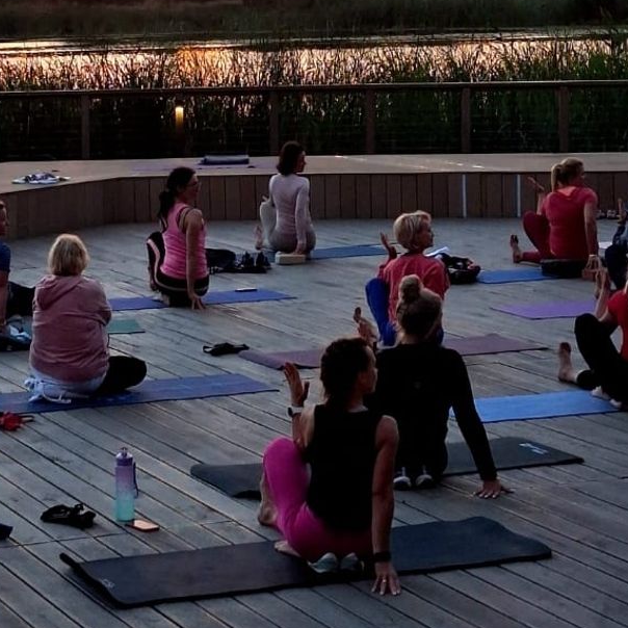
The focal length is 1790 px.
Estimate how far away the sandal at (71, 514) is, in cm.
717.6
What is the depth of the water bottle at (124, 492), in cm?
709.0
